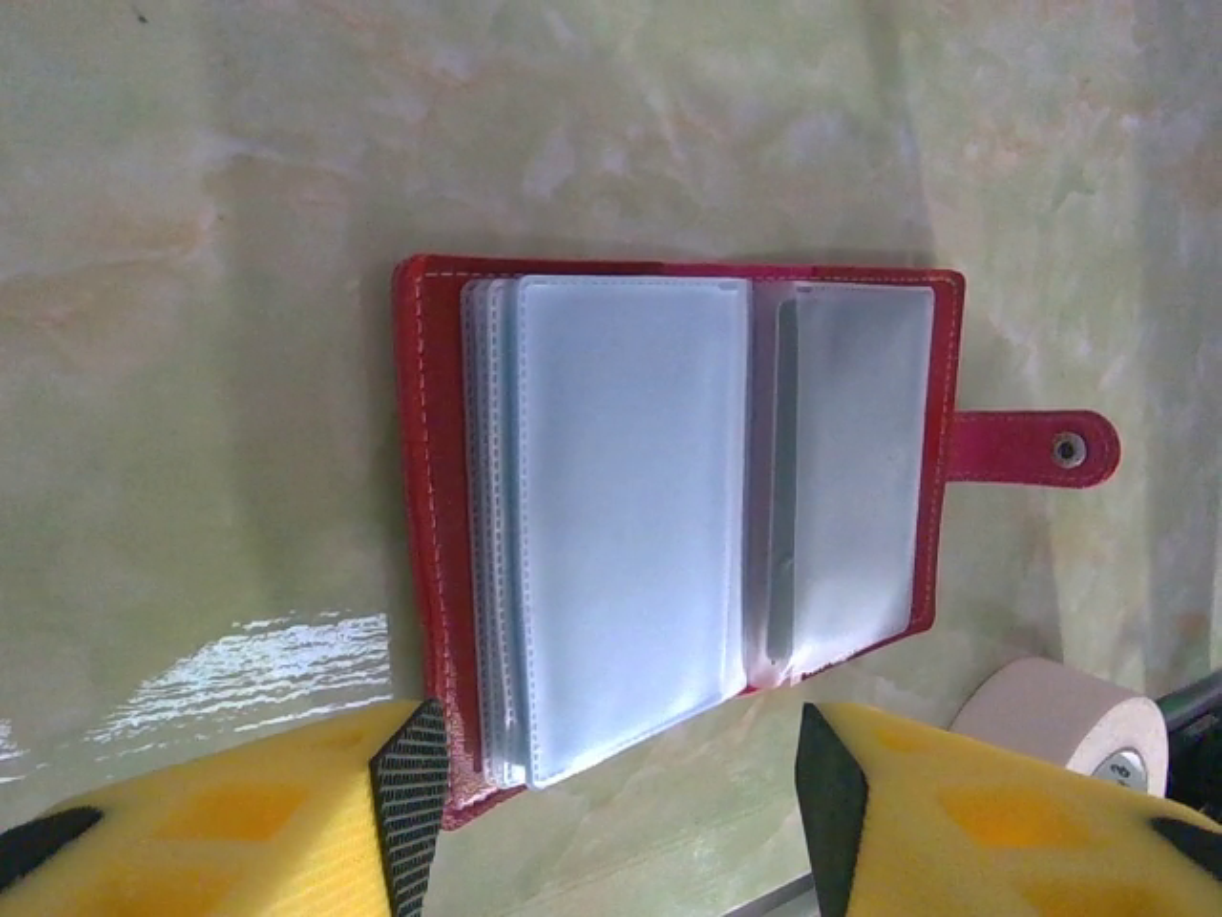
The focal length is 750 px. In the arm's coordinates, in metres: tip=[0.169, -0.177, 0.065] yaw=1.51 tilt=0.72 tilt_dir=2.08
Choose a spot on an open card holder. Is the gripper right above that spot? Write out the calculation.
Open card holder: at (669, 516)
Spot straight below the gripper: (470, 597)
Offset right in the picture: about 0.041 m
Offset up in the picture: about 0.011 m
Picture right, in the arm's axes = (cos(yaw), sin(yaw)) = (cos(1.51), sin(1.51)) = (0.061, 0.998)
Picture up, in the arm's axes = (-sin(yaw), cos(yaw)) = (-0.998, 0.061)
Move = offset right * picture right + offset up * picture up = 0.041 * (0.061, 0.998) + 0.011 * (-0.998, 0.061) = (-0.008, 0.042) m
Target = tip + move = (0.169, -0.177) + (-0.008, 0.042) = (0.161, -0.135) m
Distance to move = sqrt((-0.008)^2 + 0.042^2) = 0.043 m
Lined up (within 0.02 m)? 0.043 >= 0.02, so no
